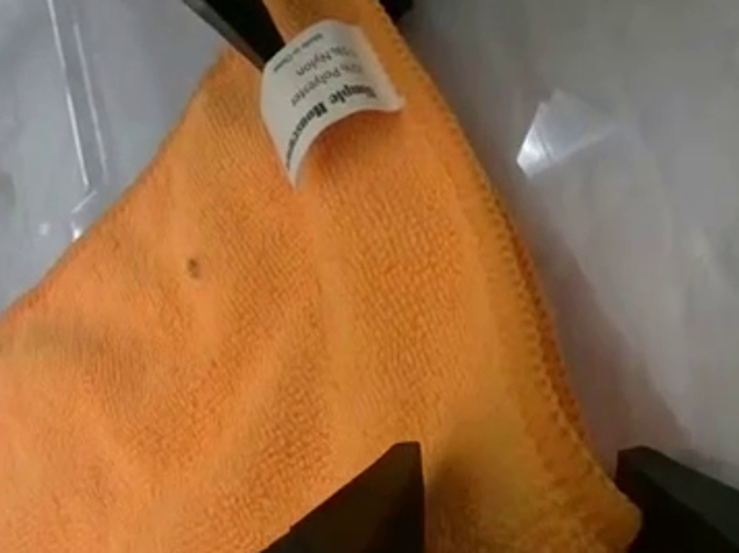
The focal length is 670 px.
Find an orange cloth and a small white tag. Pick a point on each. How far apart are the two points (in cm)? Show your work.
Orange cloth: pixel (274, 328), depth ≈ 13.2 cm
Small white tag: pixel (323, 77), depth ≈ 11.2 cm
Difference across the image ≈ 4.3 cm
Depth difference = 13.2 − 11.2 = 2.0 cm
Distance = √(difference across the image² + depth difference²) = √(4.3² + 2.0²) = 4.7 cm
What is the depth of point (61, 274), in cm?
17.0
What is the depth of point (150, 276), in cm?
15.2
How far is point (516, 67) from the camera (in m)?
0.118
